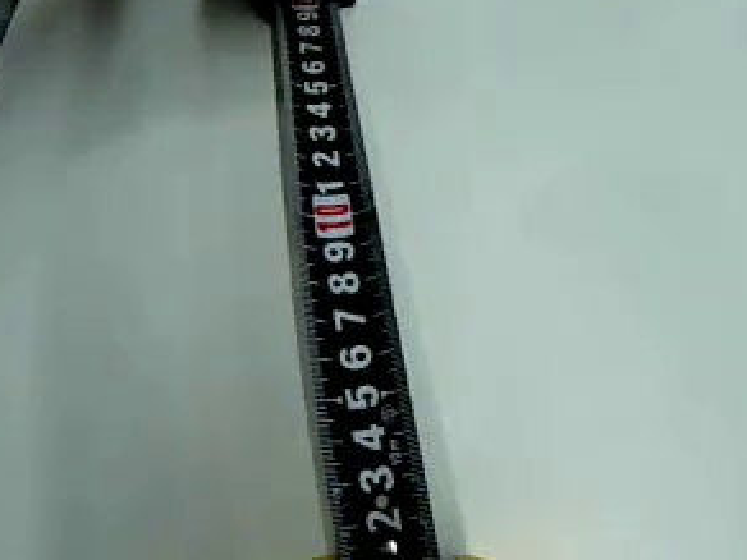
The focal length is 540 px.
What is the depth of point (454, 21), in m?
0.186
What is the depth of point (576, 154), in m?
0.164
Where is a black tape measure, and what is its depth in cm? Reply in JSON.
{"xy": [361, 420], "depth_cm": 11.6}
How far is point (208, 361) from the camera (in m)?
0.147
